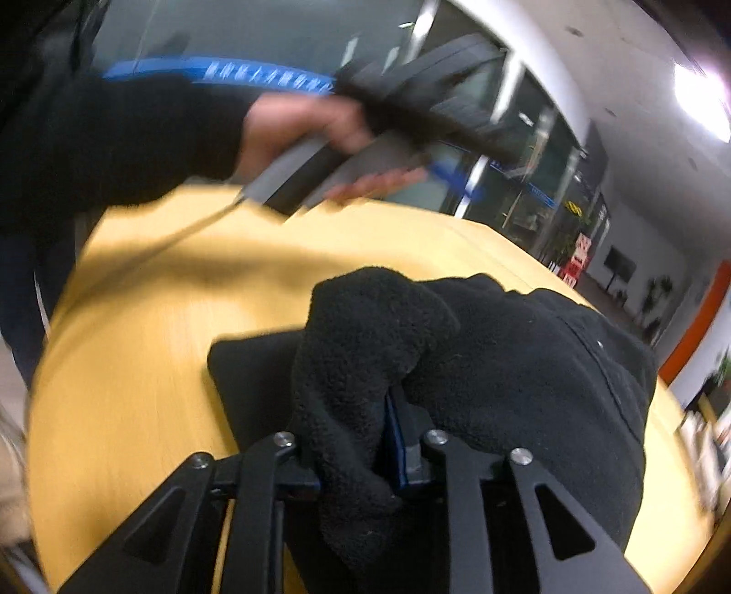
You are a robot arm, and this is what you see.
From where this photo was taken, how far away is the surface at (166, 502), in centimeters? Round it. 5
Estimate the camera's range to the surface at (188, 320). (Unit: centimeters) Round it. 22
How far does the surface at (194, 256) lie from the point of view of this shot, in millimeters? 299
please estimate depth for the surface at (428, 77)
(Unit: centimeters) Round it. 13
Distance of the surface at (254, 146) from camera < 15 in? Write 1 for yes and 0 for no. 1
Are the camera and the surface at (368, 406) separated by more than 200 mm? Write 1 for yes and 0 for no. 0
